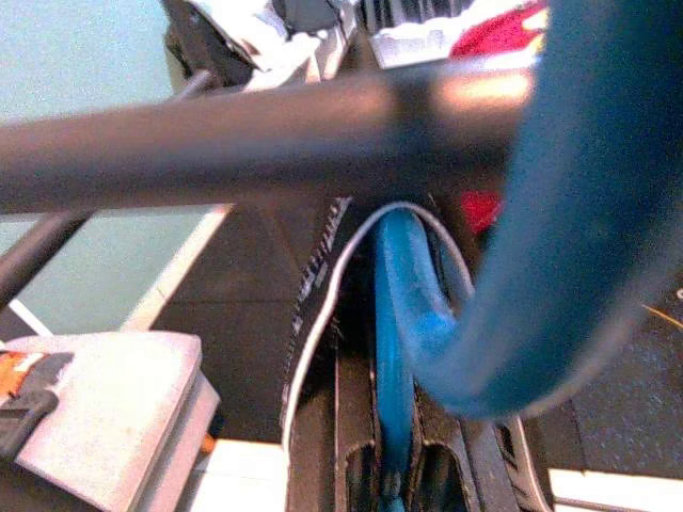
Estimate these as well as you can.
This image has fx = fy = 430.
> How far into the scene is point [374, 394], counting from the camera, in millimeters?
71 mm or so.
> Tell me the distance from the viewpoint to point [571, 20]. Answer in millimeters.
I'd estimate 56 mm.
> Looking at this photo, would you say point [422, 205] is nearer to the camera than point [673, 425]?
Yes.
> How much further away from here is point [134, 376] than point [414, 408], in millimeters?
About 752 mm.
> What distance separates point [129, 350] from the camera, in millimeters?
Point [129, 350] sits about 882 mm away.
